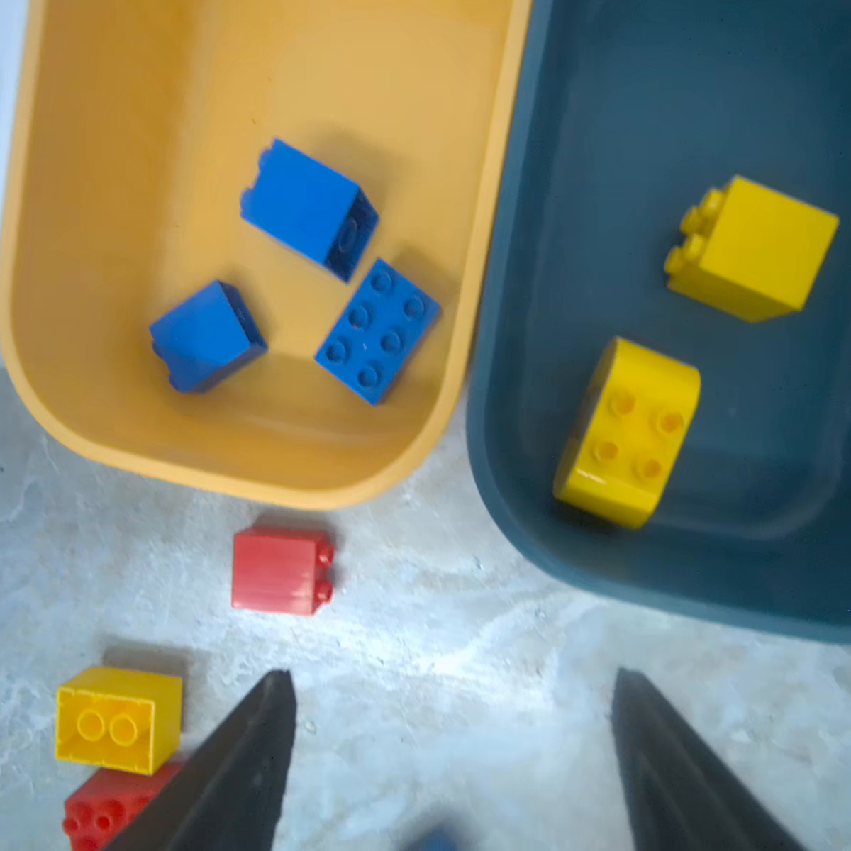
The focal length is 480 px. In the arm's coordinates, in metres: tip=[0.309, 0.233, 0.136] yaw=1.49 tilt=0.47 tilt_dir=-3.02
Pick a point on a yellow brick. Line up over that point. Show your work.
Yellow brick: at (117, 722)
Spot straight below the gripper: (477, 542)
Offset right in the picture ≈ -0.161 m
Offset up in the picture ≈ -0.074 m
Picture right, in the arm's axes = (cos(yaw), sin(yaw)) = (cos(1.49), sin(1.49)) = (0.081, 0.997)
Picture up, in the arm's axes = (-sin(yaw), cos(yaw)) = (-0.997, 0.081)
Move = offset right × picture right + offset up × picture up = -0.161 × (0.081, 0.997) + (-0.074) × (-0.997, 0.081) = (0.061, -0.167) m
Target = tip + move = (0.309, 0.233) + (0.061, -0.167) = (0.370, 0.066) m
Distance to move = √(0.061² + (-0.167)²) = 0.178 m
Lined up before the move (within 0.02 m)? 0.178 ≥ 0.02, so no
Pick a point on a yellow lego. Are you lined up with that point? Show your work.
Yellow lego: at (746, 261)
Spot straight below the gripper: (477, 542)
Offset right in the picture ≈ 0.097 m
Offset up in the picture ≈ 0.104 m
Picture right, in the arm's axes = (cos(yaw), sin(yaw)) = (cos(1.49), sin(1.49)) = (0.081, 0.997)
Picture up, in the arm's axes = (-sin(yaw), cos(yaw)) = (-0.997, 0.081)
Move = offset right × picture right + offset up × picture up = 0.097 × (0.081, 0.997) + 0.104 × (-0.997, 0.081) = (-0.096, 0.105) m
Target = tip + move = (0.309, 0.233) + (-0.096, 0.105) = (0.213, 0.338) m
Distance to move = √((-0.096)² + 0.105²) = 0.142 m
Lined up (within 0.02 m)? 0.142 ≥ 0.02, so no
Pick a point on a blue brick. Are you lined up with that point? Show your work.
Blue brick: at (301, 202)
Spot straight below the gripper: (477, 542)
Offset right in the picture ≈ -0.065 m
Offset up in the picture ≈ 0.131 m
Picture right, in the arm's axes = (cos(yaw), sin(yaw)) = (cos(1.49), sin(1.49)) = (0.081, 0.997)
Picture up, in the arm's axes = (-sin(yaw), cos(yaw)) = (-0.997, 0.081)
Move = offset right × picture right + offset up × picture up = -0.065 × (0.081, 0.997) + 0.131 × (-0.997, 0.081) = (-0.136, -0.054) m
Target = tip + move = (0.309, 0.233) + (-0.136, -0.054) = (0.173, 0.179) m
Distance to move = √((-0.136)² + (-0.054)²) = 0.146 m
Lined up (within 0.02 m)? 0.146 ≥ 0.02, so no
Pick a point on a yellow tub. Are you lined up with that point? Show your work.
Yellow tub: at (164, 86)
Spot straight below the gripper: (477, 542)
Offset right in the picture ≈ -0.134 m
Offset up in the picture ≈ 0.189 m
Picture right, in the arm's axes = (cos(yaw), sin(yaw)) = (cos(1.49), sin(1.49)) = (0.081, 0.997)
Picture up, in the arm's axes = (-sin(yaw), cos(yaw)) = (-0.997, 0.081)
Move = offset right × picture right + offset up × picture up = -0.134 × (0.081, 0.997) + 0.189 × (-0.997, 0.081) = (-0.199, -0.118) m
Target = tip + move = (0.309, 0.233) + (-0.199, -0.118) = (0.110, 0.115) m
Distance to move = √((-0.199)² + (-0.118)²) = 0.231 m
Lined up (within 0.02 m)? 0.231 ≥ 0.02, so no
